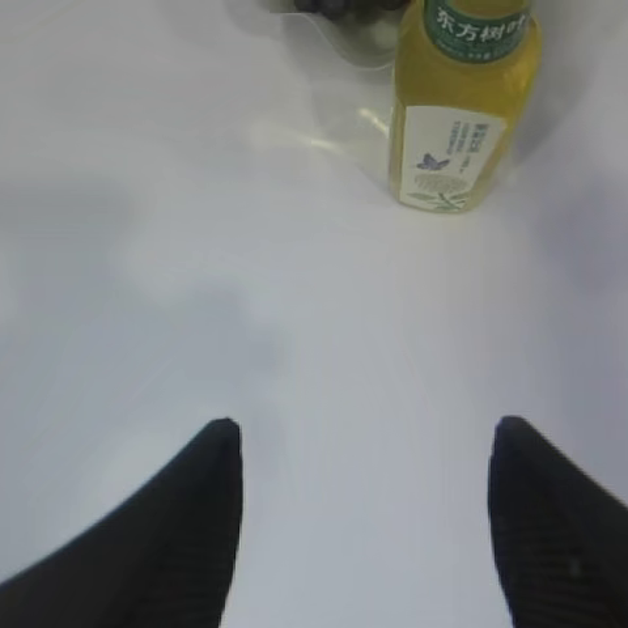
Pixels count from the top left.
(1) I need the distance from the fingertips to the bottle located at (x=467, y=52). Round it. Reply in plain English.
Solution: Distance from the fingertips to the bottle located at (x=467, y=52): 18 centimetres.
